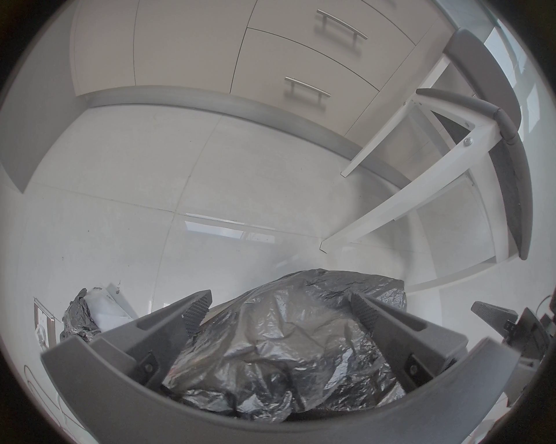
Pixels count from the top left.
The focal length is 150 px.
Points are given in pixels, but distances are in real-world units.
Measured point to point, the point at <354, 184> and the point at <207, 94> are 67.7 cm apart.
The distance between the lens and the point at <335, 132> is 51.7 cm.
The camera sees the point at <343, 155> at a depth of 67.0 cm.
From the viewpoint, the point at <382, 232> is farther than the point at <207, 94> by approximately 12.5 cm.
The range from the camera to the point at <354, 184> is 58.8 cm.
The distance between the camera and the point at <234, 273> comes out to 28.6 cm.
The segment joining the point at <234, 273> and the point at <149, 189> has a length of 28.5 cm.
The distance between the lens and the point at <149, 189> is 28.5 cm.
